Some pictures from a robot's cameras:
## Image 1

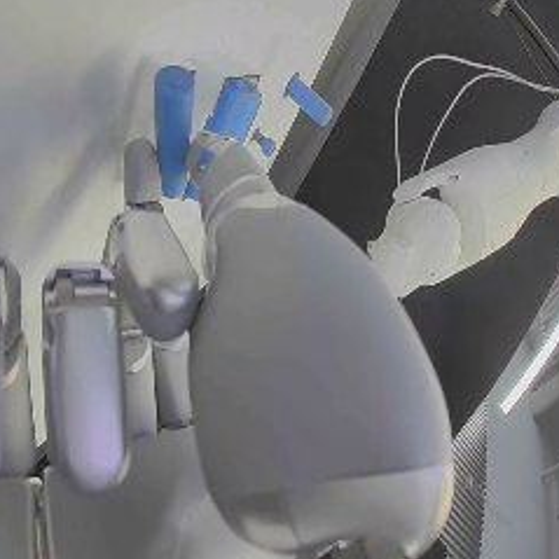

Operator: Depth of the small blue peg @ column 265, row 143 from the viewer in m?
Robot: About 0.243 m from the camera.
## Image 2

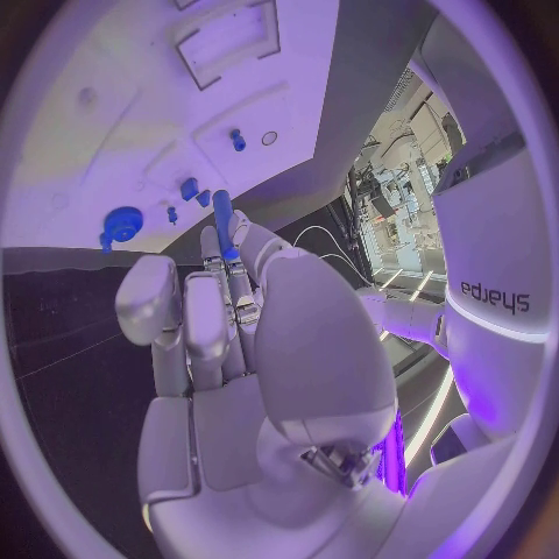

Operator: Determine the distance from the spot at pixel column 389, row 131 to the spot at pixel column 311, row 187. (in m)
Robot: 2.269 m
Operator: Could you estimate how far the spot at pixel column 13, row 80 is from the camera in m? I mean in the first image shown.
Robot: It's roughly 0.061 m from the lens.
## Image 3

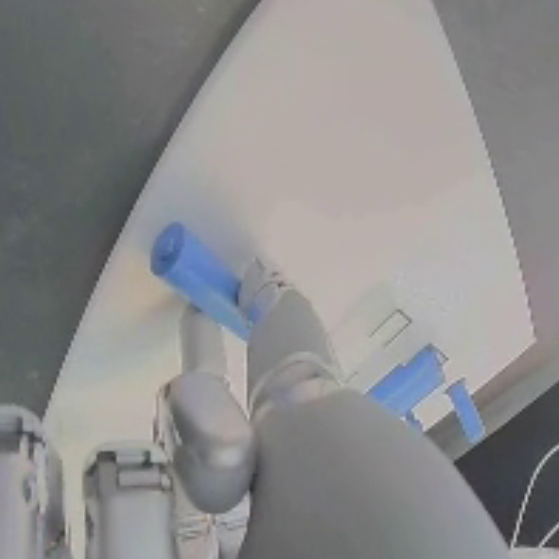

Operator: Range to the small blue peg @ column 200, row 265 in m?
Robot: That's 0.117 m.
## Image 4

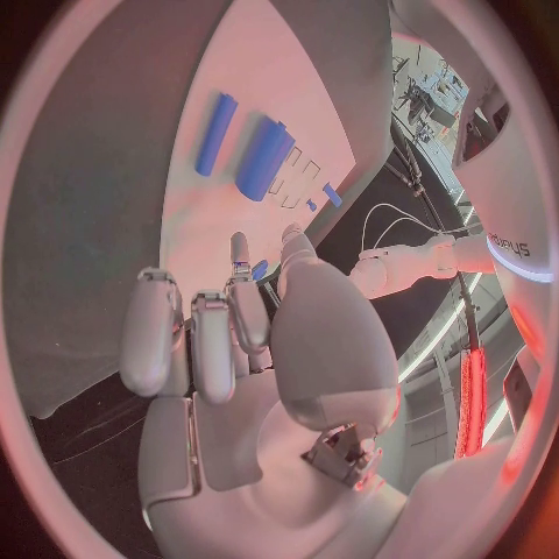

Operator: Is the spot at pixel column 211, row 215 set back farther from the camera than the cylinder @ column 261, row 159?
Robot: Yes.
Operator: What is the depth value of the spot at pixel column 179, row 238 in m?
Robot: Approximately 0.148 m.
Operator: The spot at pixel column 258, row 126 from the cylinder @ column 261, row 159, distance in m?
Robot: The distance is about 0.026 m.
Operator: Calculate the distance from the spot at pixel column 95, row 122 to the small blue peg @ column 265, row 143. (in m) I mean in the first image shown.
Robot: It comes to 0.159 m.
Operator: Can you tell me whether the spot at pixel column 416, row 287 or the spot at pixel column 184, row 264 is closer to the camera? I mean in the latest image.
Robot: Pretty sure it's the spot at pixel column 184, row 264.
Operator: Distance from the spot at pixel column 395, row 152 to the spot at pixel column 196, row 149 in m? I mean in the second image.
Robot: About 2.808 m apart.
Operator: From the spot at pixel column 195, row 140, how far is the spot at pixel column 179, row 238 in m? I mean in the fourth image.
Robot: Around 0.086 m.
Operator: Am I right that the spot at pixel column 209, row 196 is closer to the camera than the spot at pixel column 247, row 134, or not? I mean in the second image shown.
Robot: No.
